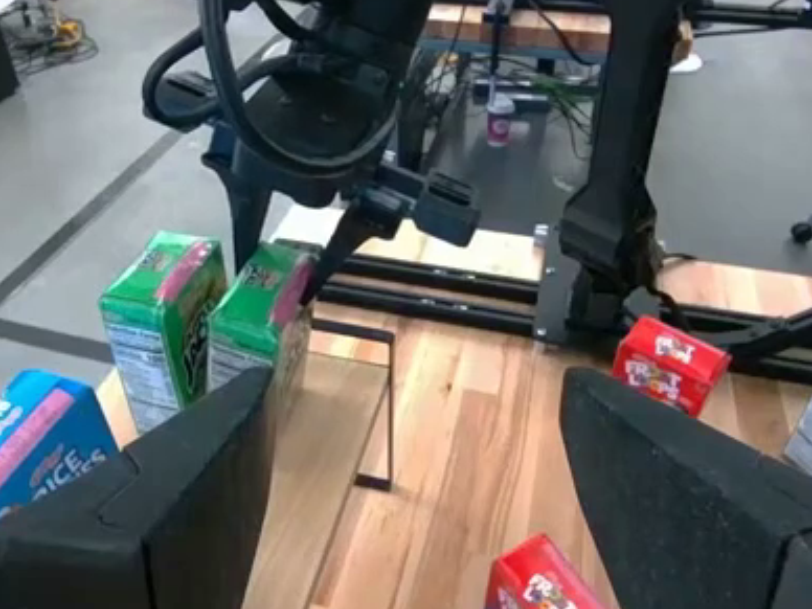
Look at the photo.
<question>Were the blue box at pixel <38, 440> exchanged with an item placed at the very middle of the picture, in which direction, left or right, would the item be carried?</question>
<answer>left</answer>
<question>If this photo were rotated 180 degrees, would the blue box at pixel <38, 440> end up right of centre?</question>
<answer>yes</answer>
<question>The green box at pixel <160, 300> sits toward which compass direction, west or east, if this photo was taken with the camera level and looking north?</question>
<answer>west</answer>
